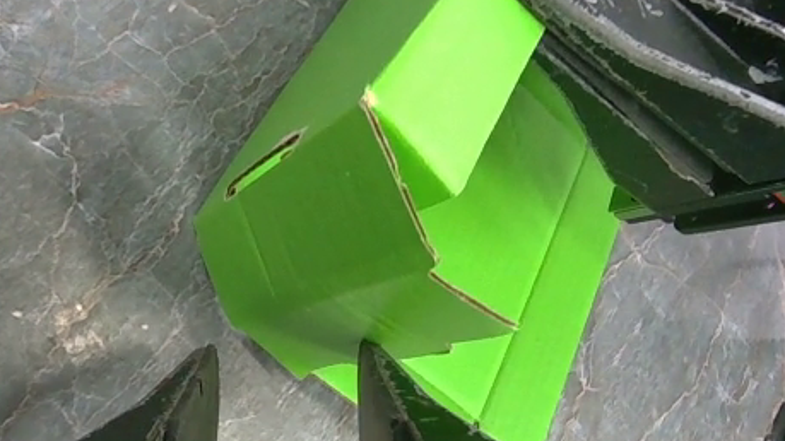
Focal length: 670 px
How long is a straight line from the fingertips to the paper box near column 413, row 205?
Answer: roughly 56mm
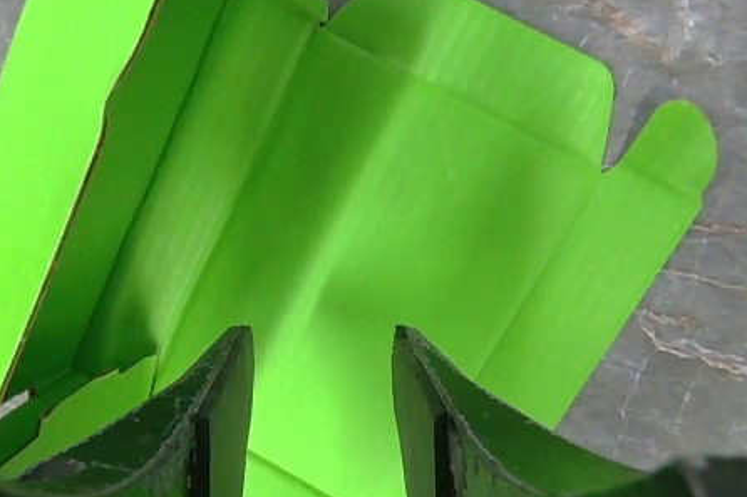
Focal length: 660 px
How long is a straight line from the fingertips to the green cardboard near column 208, row 156?
Answer: roughly 61mm
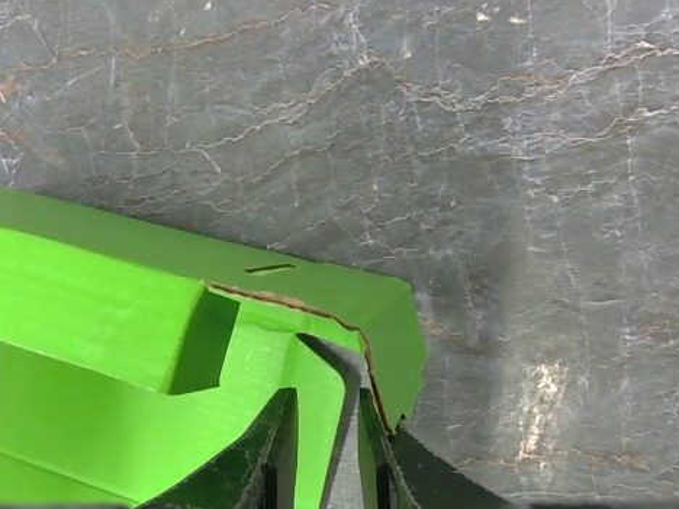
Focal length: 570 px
How long is a straight line from the fingertips to the green cardboard near column 119, row 345?
Answer: roughly 59mm
